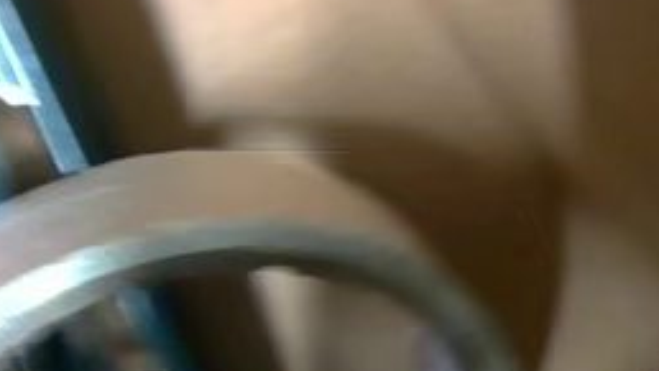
In camera coordinates, the spot at pixel (x=167, y=308) has a depth of 0.14 meters.
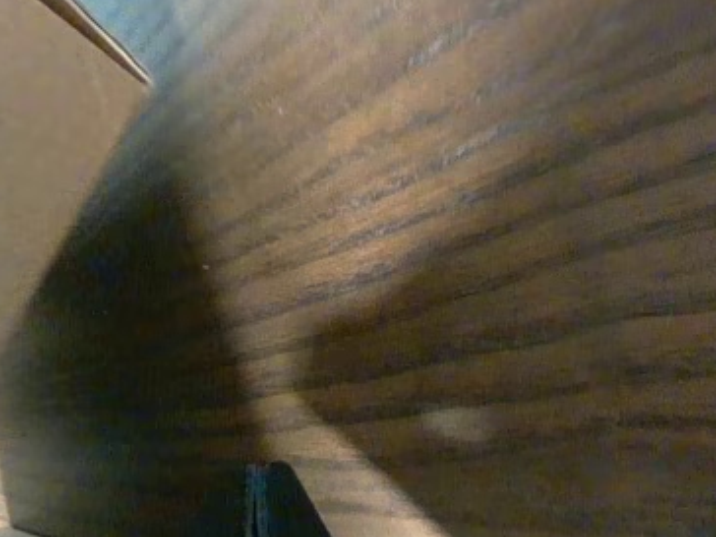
In camera coordinates, the spot at pixel (x=32, y=50) has a depth of 0.10 meters.
